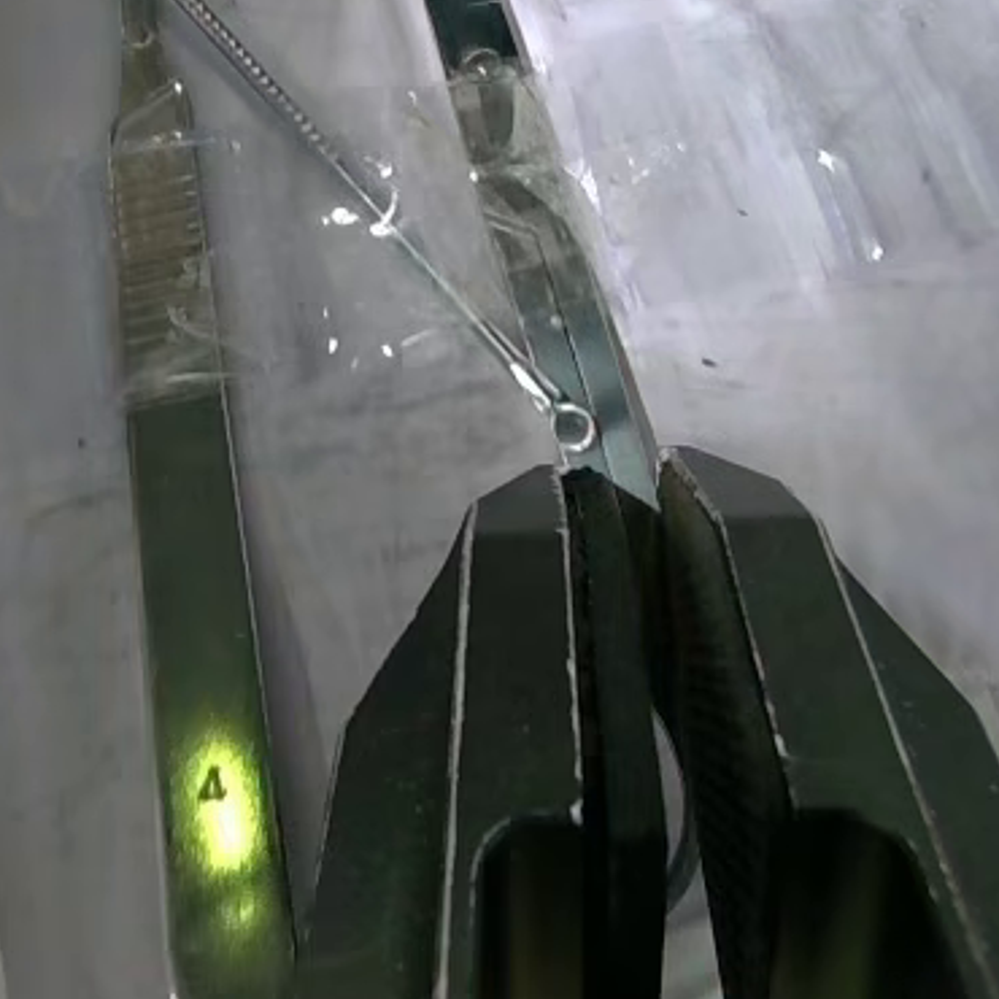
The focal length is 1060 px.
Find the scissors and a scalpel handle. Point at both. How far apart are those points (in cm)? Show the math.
Scissors: at (517, 220), depth ≈ 12.8 cm
Scalpel handle: at (187, 517), depth ≈ 11.4 cm
Difference across the image ≈ 5.0 cm
Depth difference = 12.8 - 11.4 = 1.4 cm
Distance = √(difference across the image² + depth difference²) = √(5.0² + 1.4²) = 5.2 cm
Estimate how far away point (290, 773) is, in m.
0.107
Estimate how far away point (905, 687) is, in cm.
6.5
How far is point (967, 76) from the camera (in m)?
0.142
